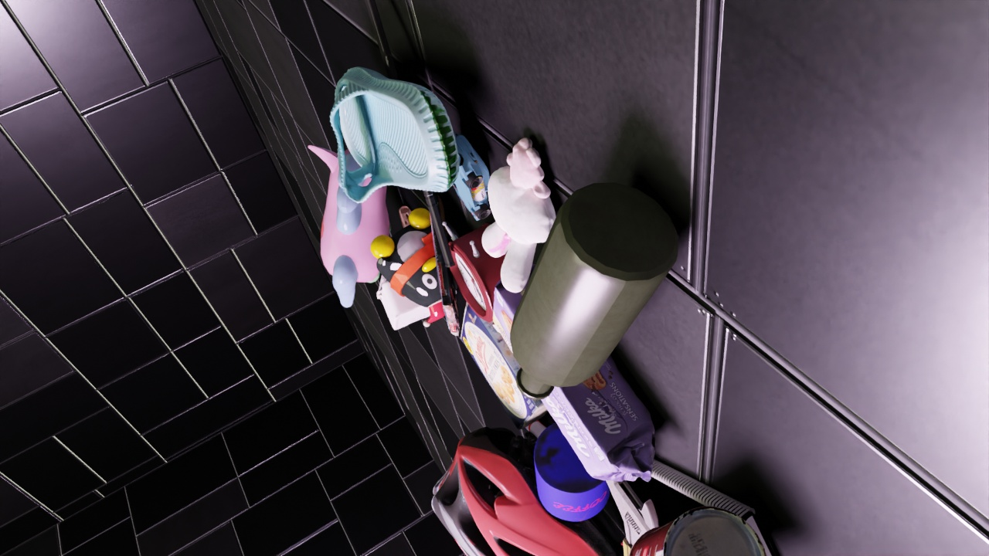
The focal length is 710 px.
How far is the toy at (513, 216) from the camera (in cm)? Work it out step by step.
Opposite edges: (528, 138), (509, 291)
Physical size ≈ 12.1 cm
Size in pixels = sqrt((528 - 509)^2 + (291 - 138)^2) = 154 px
Distance from the camera = focal length * physical size / size in pixels = 710 * 12.1 / 154 = 55.8 cm
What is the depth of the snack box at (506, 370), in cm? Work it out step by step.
Opposite edges: (464, 309), (533, 421)
Physical size ≈ 15.6 cm
Size in pixels = sqrt((533 - 464)^2 + (421 - 309)^2) = 132 px
Distance from the camera = focal length * physical size / size in pixels = 710 * 15.6 / 132 = 83.9 cm
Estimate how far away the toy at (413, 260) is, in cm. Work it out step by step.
Opposite edges: (404, 206), (426, 327)
Physical size ≈ 15.5 cm
Size in pixels = sqrt((426 - 404)^2 + (327 - 206)^2) = 123 px
Distance from the camera = focal length * physical size / size in pixels = 710 * 15.5 / 123 = 89.5 cm
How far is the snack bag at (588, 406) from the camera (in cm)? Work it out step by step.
Opposite edges: (500, 285), (630, 480)
Physical size ≈ 20.3 cm
Size in pixels = sqrt((630 - 500)^2 + (480 - 285)^2) = 234 px
Distance from the camera = focal length * physical size / size in pixels = 710 * 20.3 / 234 = 61.6 cm
